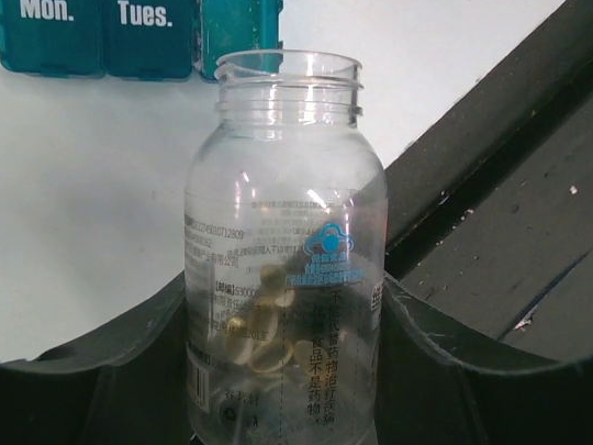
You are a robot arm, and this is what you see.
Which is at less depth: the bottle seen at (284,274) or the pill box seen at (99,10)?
The bottle

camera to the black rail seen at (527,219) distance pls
20.5 centimeters

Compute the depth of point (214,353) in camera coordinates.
9.7 centimeters

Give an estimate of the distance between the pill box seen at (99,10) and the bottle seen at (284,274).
10.4 centimeters

